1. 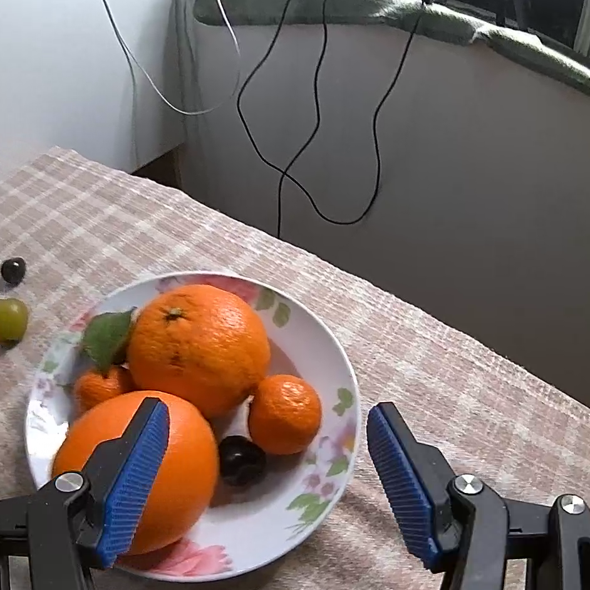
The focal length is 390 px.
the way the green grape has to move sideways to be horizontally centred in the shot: right.
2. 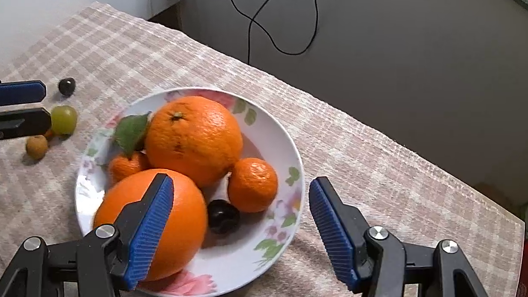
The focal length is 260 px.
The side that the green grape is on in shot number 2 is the left.
